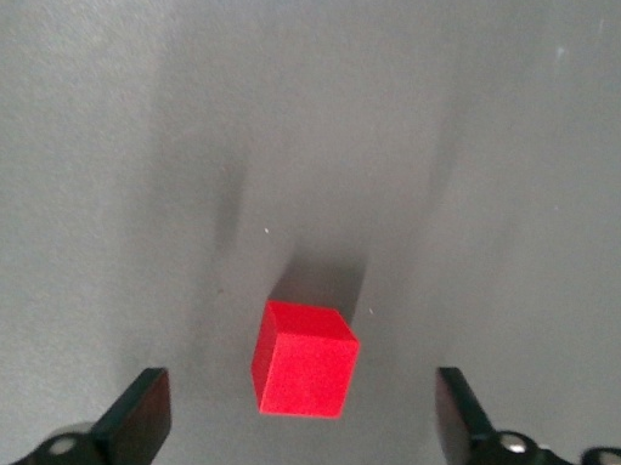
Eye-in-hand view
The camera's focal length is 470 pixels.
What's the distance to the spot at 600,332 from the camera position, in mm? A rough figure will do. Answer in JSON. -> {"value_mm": 264}
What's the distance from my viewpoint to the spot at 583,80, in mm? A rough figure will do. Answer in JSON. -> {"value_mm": 226}
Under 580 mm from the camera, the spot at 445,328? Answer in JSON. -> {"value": true}
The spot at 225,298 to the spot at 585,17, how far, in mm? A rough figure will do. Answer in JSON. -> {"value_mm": 216}
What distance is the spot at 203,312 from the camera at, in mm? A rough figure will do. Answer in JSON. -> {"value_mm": 210}
